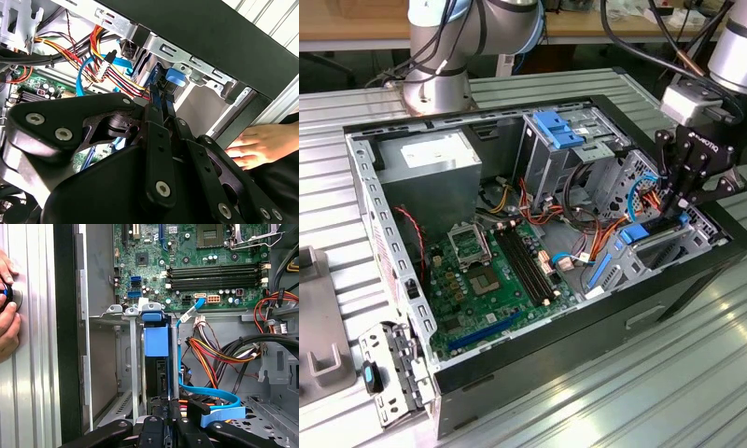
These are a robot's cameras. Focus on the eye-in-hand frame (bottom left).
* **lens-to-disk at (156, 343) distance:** 0.166 m
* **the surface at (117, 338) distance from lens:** 0.330 m
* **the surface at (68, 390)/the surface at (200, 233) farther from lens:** the surface at (200, 233)
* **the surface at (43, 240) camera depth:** 0.347 m
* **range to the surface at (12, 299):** 0.342 m
